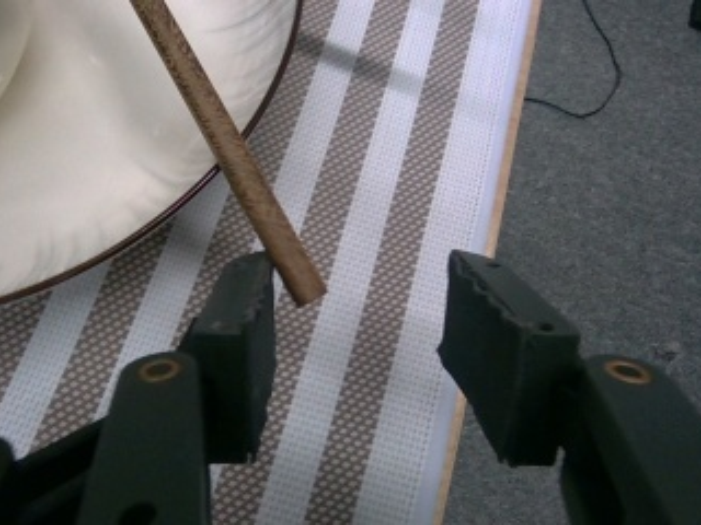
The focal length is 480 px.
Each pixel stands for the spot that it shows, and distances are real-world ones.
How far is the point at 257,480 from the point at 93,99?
0.109m

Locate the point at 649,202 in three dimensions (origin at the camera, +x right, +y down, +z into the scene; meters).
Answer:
(0.564, -0.114, 0.935)

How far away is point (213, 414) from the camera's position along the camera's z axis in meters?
0.070

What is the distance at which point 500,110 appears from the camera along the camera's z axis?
154mm

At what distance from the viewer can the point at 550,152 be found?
0.928m

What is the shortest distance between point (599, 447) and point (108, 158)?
4.84 inches

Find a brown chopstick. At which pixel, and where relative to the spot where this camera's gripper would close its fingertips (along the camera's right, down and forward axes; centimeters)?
[233,154], offset (-2.3, -2.7, -2.5)

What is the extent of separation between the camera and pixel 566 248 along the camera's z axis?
2.896 ft

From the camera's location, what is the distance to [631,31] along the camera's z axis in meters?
1.035

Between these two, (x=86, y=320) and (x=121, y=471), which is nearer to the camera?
(x=121, y=471)

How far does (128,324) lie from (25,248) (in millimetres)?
30

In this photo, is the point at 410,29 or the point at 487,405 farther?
the point at 410,29

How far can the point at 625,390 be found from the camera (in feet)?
0.212

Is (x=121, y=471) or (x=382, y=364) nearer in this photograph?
(x=121, y=471)

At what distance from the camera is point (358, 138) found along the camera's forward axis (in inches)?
5.65

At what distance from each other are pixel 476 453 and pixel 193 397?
79.6cm

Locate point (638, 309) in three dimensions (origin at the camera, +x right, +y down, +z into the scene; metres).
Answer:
(0.509, 0.083, 0.875)

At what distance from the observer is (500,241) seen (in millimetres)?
867
